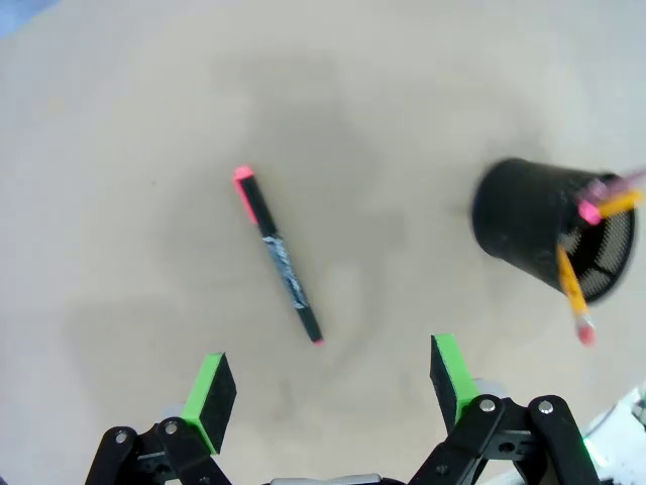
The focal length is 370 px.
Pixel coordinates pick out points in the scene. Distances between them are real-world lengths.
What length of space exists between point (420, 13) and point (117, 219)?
0.258 metres

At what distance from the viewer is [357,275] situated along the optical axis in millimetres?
263

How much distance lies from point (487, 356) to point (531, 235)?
0.502ft

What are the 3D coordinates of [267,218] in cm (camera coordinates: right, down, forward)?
(-3.6, -2.0, 23.3)

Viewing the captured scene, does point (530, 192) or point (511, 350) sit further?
point (511, 350)

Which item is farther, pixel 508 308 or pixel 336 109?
pixel 508 308

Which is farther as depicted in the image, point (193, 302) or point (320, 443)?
point (320, 443)

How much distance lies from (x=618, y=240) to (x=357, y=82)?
0.208m

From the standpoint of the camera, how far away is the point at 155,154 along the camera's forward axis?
0.219m

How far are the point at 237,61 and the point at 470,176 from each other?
0.604ft

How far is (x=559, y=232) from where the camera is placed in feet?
0.565

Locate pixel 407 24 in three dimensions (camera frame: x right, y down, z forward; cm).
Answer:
(5.8, -15.7, 21.9)

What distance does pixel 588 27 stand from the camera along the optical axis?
0.767ft

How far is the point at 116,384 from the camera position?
0.855 feet

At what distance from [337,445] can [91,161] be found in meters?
0.313

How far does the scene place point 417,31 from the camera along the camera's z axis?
0.726 ft

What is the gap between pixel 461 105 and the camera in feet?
0.788

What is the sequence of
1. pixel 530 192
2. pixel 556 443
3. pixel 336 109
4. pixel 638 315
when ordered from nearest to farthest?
pixel 556 443
pixel 530 192
pixel 336 109
pixel 638 315

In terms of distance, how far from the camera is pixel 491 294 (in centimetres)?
28.7

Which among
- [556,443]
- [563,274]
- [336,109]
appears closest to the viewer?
[556,443]

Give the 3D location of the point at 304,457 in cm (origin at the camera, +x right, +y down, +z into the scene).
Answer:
(-1.9, 19.6, 30.7)

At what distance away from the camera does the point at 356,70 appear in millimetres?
224

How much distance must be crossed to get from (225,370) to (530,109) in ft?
0.930
